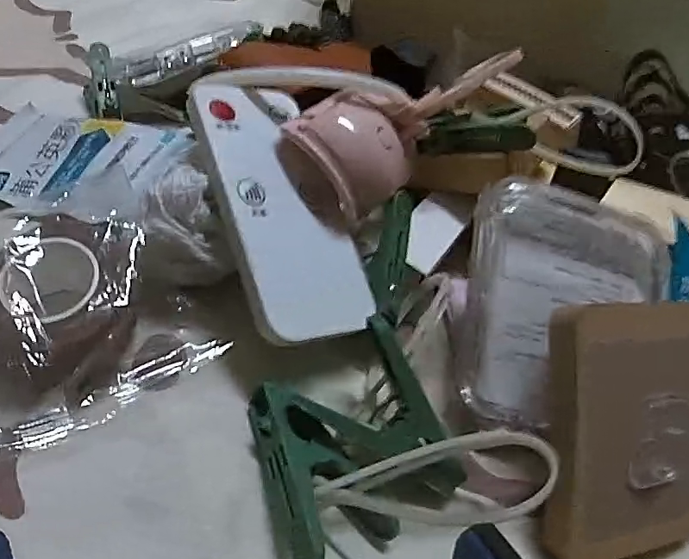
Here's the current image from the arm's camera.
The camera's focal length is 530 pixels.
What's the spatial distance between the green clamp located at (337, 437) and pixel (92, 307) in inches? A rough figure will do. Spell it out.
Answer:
Three inches
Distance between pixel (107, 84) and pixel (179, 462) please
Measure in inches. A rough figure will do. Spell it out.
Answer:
Seven inches
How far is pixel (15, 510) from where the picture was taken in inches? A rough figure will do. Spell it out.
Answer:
Four inches
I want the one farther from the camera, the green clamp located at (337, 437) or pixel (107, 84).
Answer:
Pixel (107, 84)
